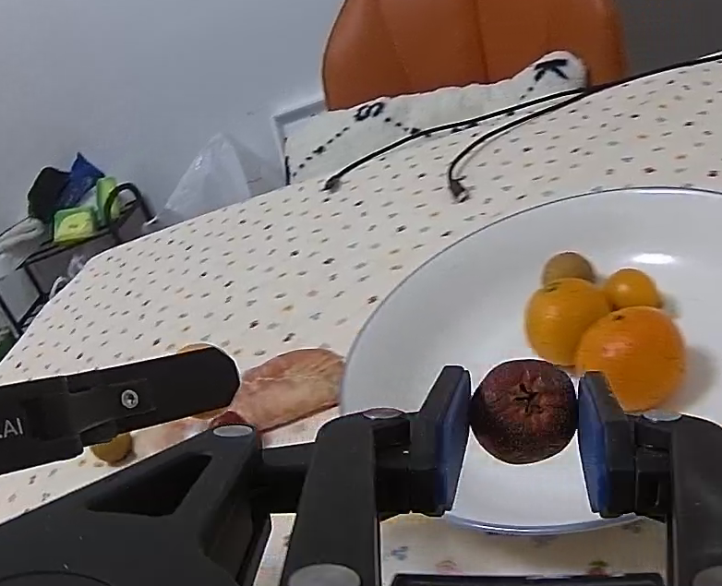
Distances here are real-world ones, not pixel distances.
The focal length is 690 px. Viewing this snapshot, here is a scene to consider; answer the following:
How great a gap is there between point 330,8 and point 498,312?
62.85 inches

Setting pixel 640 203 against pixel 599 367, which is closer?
pixel 599 367

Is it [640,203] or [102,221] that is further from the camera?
[102,221]

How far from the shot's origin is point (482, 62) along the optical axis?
981mm

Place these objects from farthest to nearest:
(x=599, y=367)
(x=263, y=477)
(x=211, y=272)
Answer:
(x=211, y=272) > (x=599, y=367) > (x=263, y=477)

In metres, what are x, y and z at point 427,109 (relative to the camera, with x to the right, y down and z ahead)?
(0.088, -0.255, 0.935)

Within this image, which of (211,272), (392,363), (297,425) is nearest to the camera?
(392,363)

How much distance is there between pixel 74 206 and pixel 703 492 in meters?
2.15

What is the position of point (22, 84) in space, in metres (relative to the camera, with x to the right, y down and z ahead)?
(-1.123, -0.613, 1.960)

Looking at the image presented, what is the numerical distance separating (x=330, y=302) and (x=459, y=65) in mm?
672

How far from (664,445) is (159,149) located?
2.09m

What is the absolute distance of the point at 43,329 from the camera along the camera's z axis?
2.020 ft

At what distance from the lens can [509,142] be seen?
552 millimetres

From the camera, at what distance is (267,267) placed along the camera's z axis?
20.72 inches

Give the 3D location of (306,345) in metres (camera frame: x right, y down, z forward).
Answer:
(-0.033, 0.031, 0.411)

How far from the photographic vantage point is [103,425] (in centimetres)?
15.3

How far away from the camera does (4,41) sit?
6.206 feet

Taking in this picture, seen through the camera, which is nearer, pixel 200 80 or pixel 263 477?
pixel 263 477

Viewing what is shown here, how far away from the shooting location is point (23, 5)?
5.976 ft

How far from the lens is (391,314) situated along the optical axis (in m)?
0.33

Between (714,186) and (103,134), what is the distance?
78.10 inches

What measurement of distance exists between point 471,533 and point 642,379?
88 mm

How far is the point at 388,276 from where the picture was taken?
1.444 feet
